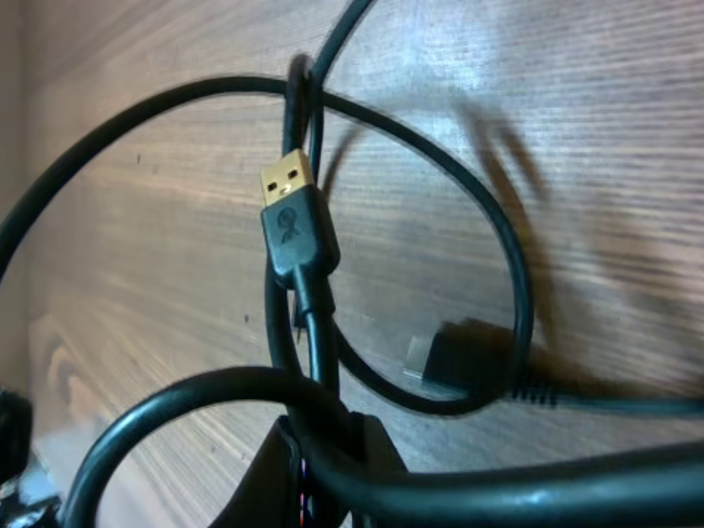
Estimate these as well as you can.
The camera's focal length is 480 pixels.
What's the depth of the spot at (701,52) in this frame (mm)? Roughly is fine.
~123 mm

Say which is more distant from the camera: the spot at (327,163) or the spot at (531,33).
the spot at (327,163)

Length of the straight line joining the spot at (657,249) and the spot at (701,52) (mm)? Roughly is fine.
~50 mm

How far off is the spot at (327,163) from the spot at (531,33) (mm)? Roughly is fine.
~98 mm

